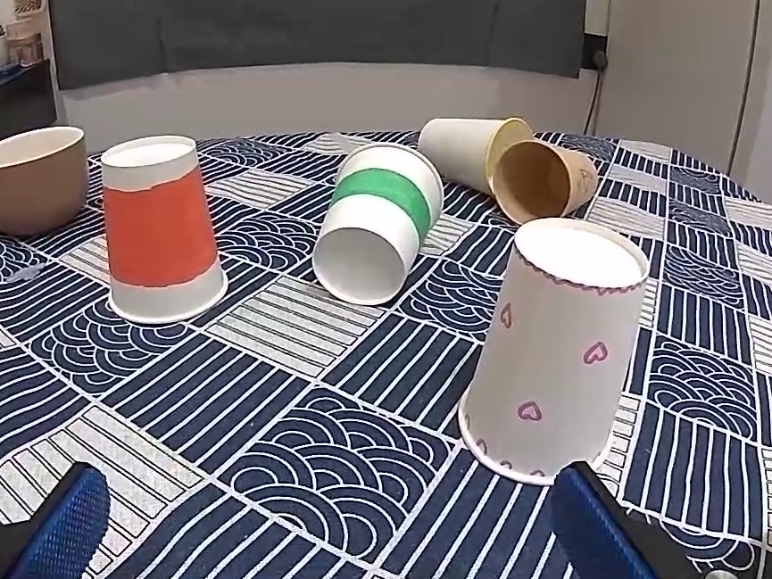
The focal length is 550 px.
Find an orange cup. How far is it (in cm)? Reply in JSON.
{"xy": [159, 227], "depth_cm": 27.6}
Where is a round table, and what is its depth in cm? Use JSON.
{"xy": [239, 535], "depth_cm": 18.9}
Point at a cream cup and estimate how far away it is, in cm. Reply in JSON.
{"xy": [458, 147], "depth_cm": 44.6}
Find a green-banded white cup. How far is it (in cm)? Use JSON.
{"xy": [377, 236], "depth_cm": 28.5}
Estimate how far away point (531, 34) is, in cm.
104.1
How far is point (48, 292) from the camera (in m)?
0.325
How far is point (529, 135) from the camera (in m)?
0.433
